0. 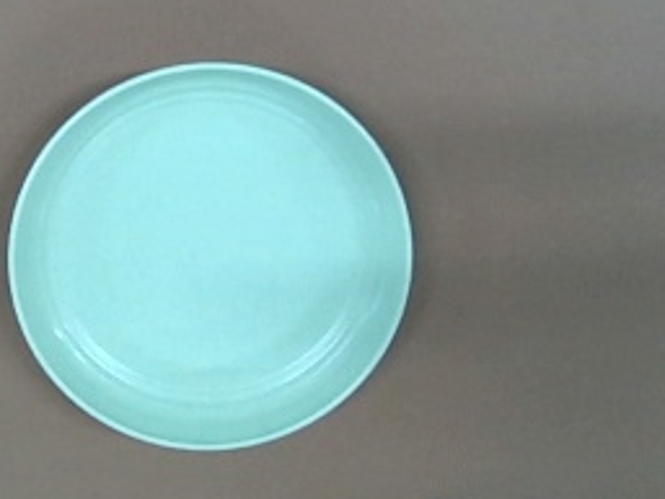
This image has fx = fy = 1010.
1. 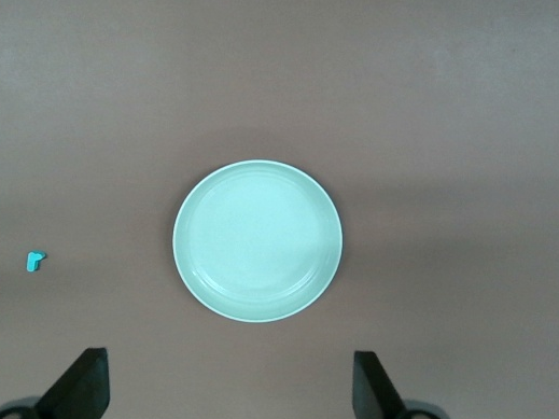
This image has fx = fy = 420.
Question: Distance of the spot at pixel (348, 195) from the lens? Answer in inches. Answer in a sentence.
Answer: Its depth is about 20.0in.

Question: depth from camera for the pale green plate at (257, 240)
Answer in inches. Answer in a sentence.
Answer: I'd say 19.9in.

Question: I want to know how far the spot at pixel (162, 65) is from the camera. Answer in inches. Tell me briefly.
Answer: Maybe 18.0in.

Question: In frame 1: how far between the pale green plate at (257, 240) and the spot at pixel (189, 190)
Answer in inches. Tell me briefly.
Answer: 4.0in

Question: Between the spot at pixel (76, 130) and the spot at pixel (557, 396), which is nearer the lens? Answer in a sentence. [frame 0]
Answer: It looks like the spot at pixel (76, 130) is nearer.

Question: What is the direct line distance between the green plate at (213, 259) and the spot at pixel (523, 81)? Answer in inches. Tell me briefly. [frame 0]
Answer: approx 7.1in

